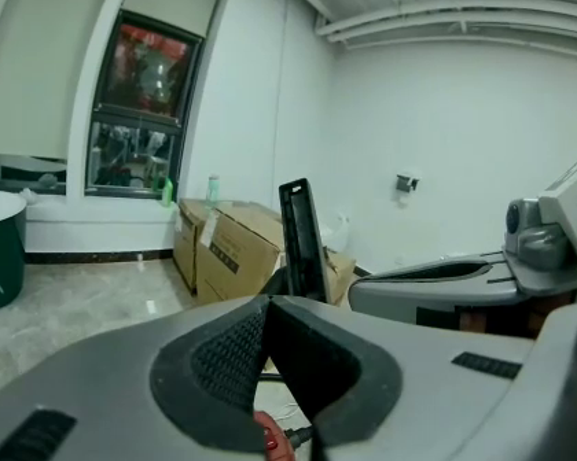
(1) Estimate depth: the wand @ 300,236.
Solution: About 26.8 centimeters.
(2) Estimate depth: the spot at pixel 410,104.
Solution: About 166.2 centimeters.
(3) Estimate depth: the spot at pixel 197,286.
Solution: About 117.5 centimeters.
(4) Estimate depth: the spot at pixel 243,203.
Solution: About 174.1 centimeters.
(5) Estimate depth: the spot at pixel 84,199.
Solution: About 111.4 centimeters.
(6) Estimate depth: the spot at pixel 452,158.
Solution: About 152.7 centimeters.
